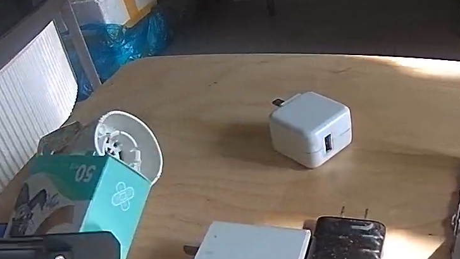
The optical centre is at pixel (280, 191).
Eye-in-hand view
1. Relative to the camera, where is the white cube charger? Axes are x right, y down, z forward; units are inches.
(0.9, -1.3, 10.5)
